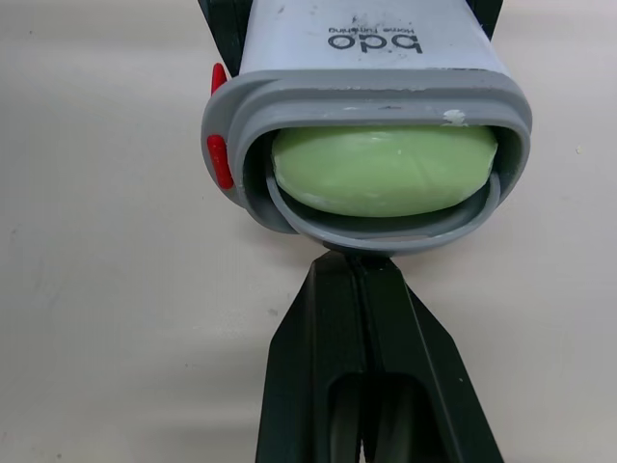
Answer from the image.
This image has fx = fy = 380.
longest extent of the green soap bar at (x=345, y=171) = 43 mm
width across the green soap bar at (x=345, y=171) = 17 mm
